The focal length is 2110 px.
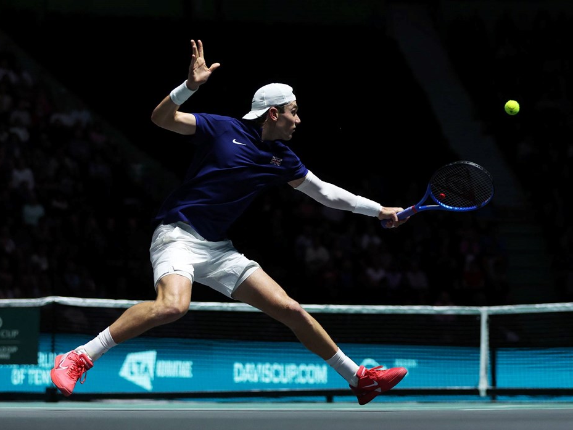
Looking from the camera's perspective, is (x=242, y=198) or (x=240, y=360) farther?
(x=240, y=360)

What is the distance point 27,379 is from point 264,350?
6.76 ft

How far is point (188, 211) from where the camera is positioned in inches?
427

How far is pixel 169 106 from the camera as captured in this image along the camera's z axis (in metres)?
10.4

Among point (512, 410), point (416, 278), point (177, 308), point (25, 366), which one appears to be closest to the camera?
point (177, 308)

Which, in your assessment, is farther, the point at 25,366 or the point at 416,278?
the point at 416,278

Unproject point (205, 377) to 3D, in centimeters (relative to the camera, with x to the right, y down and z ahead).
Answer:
(-68, 136, 1767)

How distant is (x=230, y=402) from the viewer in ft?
56.9

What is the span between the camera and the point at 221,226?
11.0 metres

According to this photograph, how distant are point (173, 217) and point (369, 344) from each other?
7.64m

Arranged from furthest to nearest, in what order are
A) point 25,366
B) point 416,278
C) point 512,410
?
point 416,278 → point 25,366 → point 512,410

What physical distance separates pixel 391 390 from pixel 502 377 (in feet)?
3.79

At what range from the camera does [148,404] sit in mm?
16898

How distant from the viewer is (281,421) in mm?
11664

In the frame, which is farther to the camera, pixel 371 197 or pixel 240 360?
pixel 371 197

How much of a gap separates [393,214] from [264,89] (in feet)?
3.54

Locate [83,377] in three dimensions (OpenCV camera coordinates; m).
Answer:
(-1.03, 0.83, 10.72)

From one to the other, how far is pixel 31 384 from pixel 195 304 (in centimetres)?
152

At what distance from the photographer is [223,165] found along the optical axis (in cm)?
1094

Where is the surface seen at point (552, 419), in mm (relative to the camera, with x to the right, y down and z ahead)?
(1506, 1156, 11973)

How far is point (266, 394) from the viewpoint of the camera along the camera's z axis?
1719 centimetres

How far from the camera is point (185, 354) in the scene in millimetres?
17791

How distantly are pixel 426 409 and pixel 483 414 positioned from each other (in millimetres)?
1916
